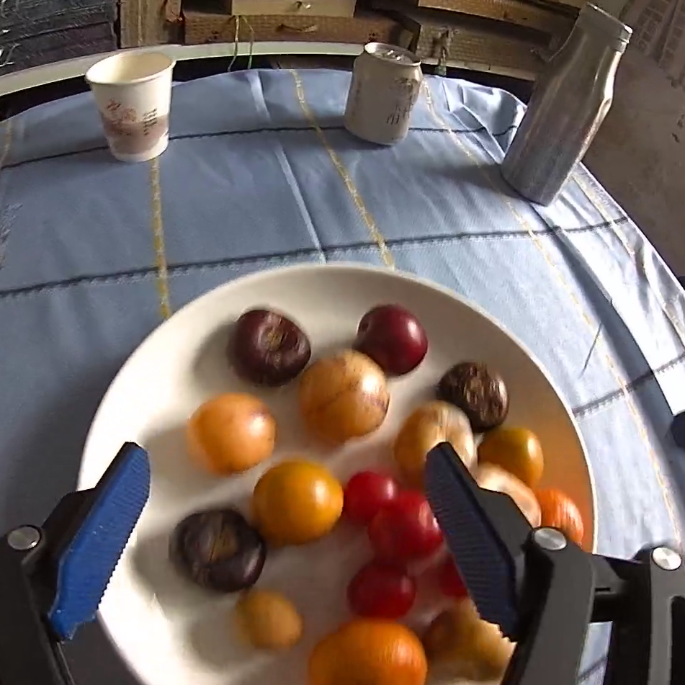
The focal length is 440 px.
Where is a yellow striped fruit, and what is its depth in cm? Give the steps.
Pixel: (343, 395)
Edge pixels: (300, 413), (387, 380)
Apparent size = √((387 - 300)² + (413 - 380)²) = 93 px
Physical size ≈ 4.4 cm
Distance = focal length × physical size / apparent size = 440 × 4.4 / 93 = 20.8 cm
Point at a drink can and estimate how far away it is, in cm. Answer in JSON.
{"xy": [383, 93], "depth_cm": 34.6}
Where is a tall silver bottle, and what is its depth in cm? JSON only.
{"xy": [563, 107], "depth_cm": 30.2}
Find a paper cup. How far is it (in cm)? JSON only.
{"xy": [131, 107], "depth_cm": 29.8}
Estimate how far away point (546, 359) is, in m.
0.275
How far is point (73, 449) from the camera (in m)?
0.210
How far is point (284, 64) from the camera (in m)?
1.099
